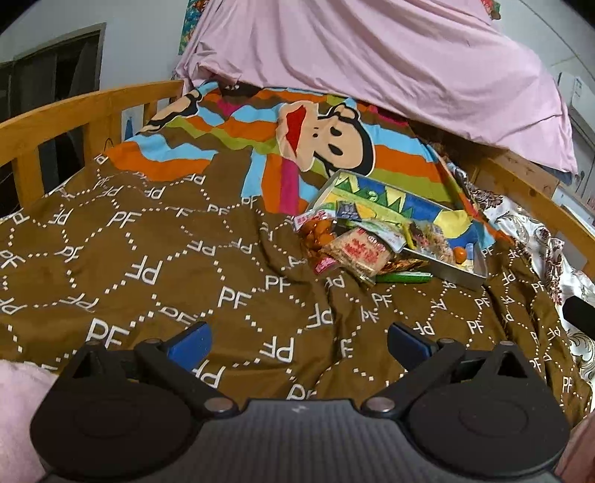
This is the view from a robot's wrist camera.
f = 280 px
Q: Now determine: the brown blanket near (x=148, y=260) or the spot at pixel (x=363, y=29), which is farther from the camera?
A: The spot at pixel (x=363, y=29)
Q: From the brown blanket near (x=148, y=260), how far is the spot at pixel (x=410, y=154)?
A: 76.1 centimetres
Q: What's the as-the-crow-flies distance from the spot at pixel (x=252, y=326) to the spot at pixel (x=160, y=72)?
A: 130.5 centimetres
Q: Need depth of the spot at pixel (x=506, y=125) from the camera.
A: 67.8 centimetres
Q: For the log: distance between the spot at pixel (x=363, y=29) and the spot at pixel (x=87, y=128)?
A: 89.1 centimetres
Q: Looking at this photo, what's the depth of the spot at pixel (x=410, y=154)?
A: 74.2 centimetres
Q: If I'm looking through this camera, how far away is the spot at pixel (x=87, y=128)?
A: 35.4 centimetres
